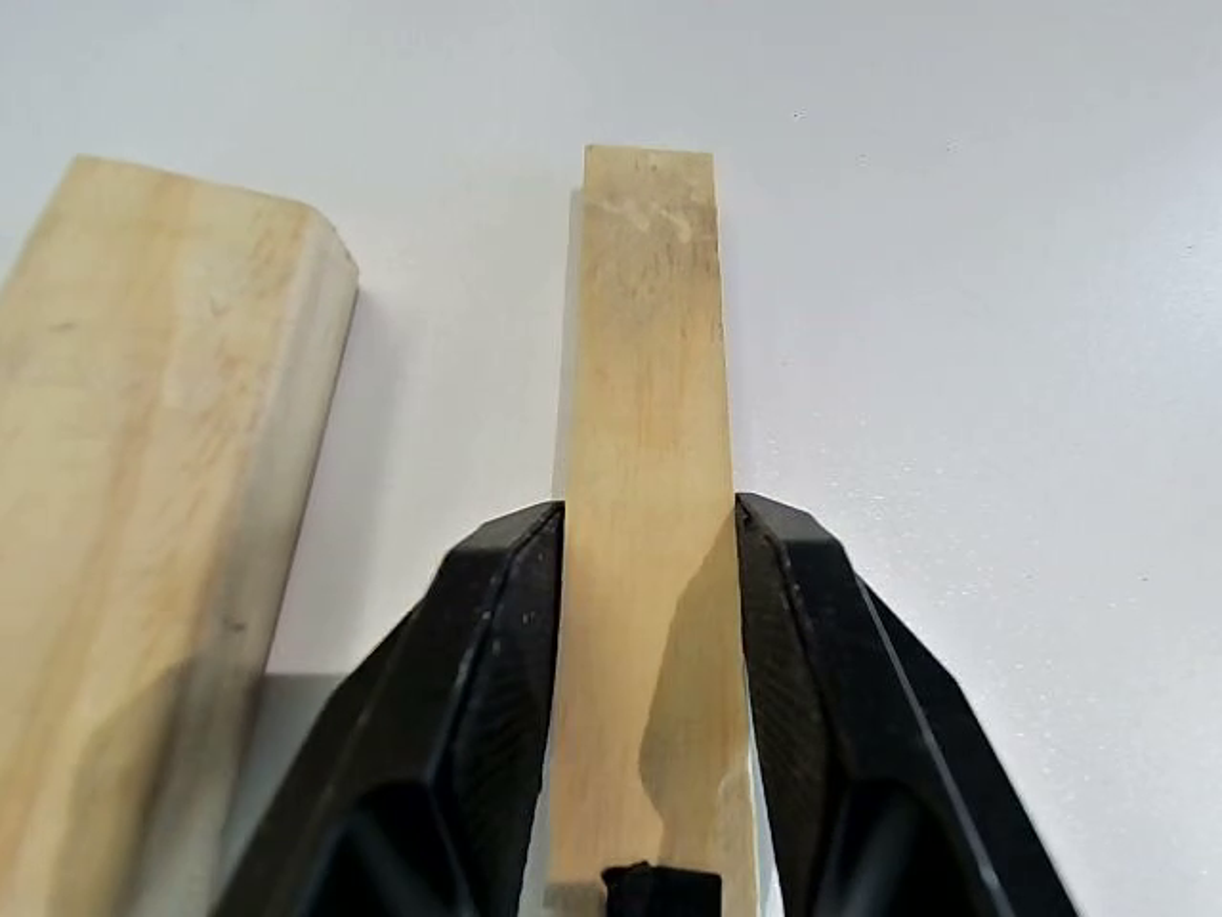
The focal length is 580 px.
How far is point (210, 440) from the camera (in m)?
0.087
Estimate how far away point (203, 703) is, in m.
0.078
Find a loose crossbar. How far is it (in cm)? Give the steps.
Location: (644, 363)
Endpoints: (652, 149), (652, 864)
Span in pixels = 864 - 149 = 715 px
Physical span ≈ 13.4 cm
Depth = focal length · physical span / span in pixels = 580 · 13.4 / 715 = 10.9 cm
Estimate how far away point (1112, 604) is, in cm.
11.3
